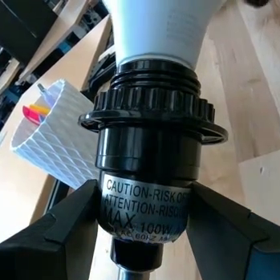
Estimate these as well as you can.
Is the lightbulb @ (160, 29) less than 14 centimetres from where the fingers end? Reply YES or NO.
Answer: YES
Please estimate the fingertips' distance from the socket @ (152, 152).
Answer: Distance is 3.5 centimetres.
